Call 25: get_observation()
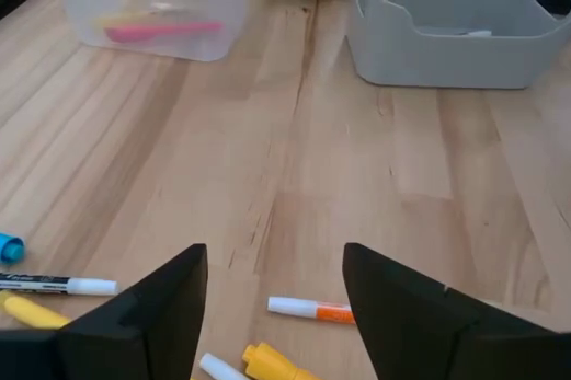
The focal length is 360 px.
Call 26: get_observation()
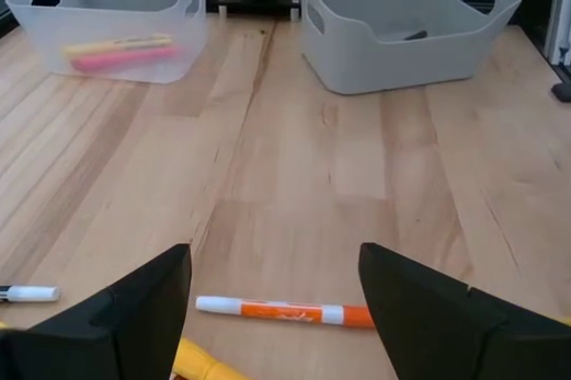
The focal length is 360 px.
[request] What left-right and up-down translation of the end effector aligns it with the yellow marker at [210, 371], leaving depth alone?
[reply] 2.9 centimeters to the left, 9.2 centimeters down
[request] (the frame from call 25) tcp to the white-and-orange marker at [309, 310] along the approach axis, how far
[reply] 7.7 centimeters
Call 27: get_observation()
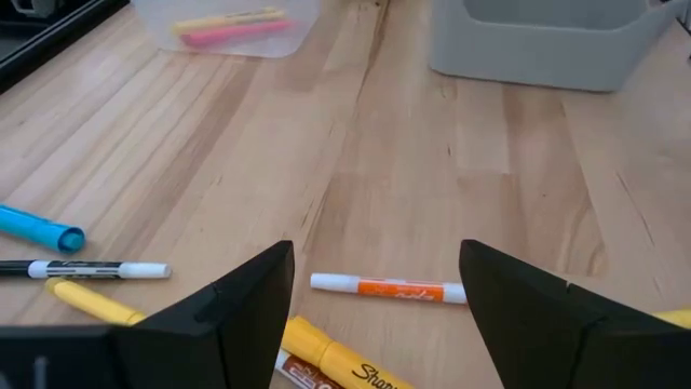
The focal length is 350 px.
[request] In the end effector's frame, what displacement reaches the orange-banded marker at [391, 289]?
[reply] 1.4 centimeters to the right, 6.3 centimeters down, 7.5 centimeters forward
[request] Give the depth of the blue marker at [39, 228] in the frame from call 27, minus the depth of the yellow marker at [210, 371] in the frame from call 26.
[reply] 4.7 centimeters
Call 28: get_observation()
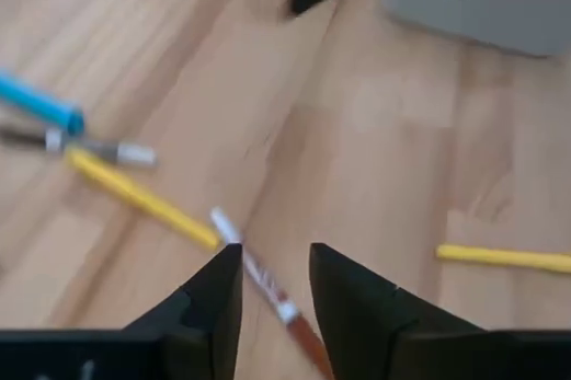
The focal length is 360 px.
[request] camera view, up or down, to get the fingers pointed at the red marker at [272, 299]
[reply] down
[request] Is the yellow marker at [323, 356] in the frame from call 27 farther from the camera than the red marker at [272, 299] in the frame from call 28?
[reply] no
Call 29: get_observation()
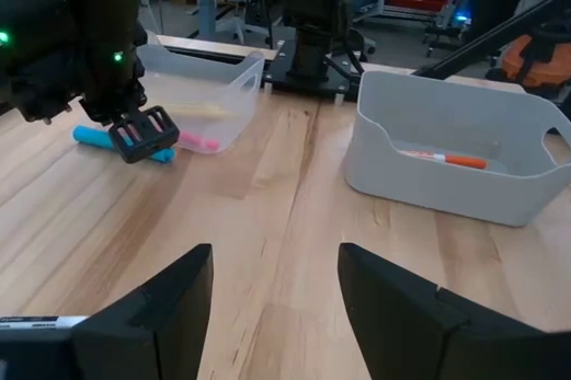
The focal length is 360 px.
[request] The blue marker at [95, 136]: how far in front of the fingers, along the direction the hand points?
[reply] 29.5 centimeters
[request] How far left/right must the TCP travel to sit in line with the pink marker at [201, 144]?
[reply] 6.2 centimeters to the left
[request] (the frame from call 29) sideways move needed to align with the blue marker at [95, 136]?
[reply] 17.8 centimeters to the left
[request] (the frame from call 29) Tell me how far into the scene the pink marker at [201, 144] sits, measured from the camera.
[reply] 39.6 centimeters
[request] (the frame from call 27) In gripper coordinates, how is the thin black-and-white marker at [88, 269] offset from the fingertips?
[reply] 17.4 centimeters to the left, 6.2 centimeters down, 9.2 centimeters forward
